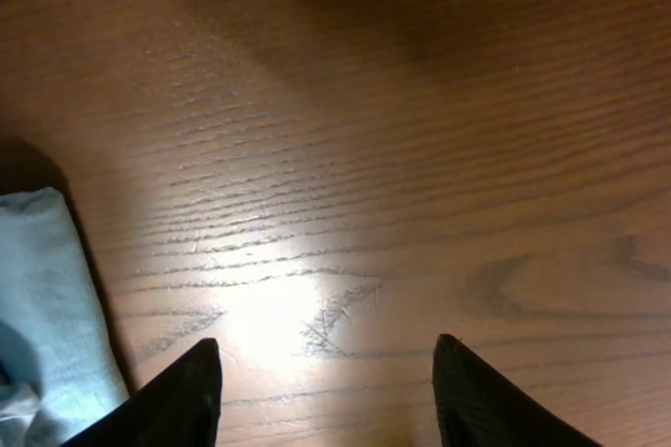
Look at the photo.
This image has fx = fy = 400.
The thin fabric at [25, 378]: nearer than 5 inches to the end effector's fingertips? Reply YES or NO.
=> NO
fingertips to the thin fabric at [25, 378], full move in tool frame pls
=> left by 5.4 inches, down by 2.8 inches, forward by 2.6 inches
